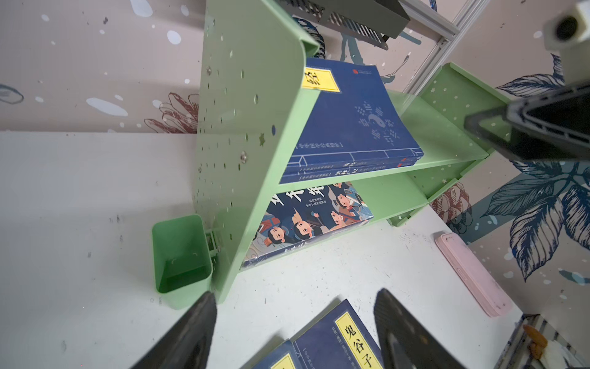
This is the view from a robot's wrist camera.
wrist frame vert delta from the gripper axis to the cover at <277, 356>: down: 26 centimeters
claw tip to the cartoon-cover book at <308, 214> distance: 21 centimeters
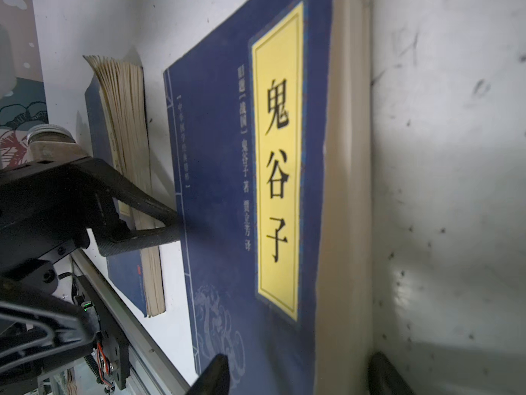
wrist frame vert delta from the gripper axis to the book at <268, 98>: up: 8 centimeters
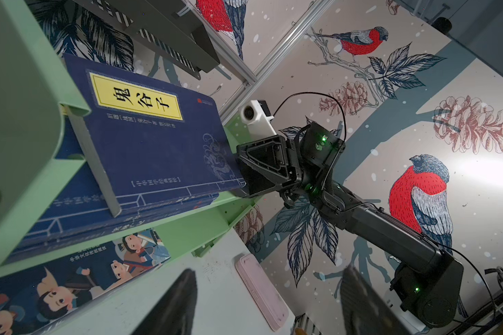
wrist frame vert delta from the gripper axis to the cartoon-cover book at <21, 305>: down: 11 centimeters
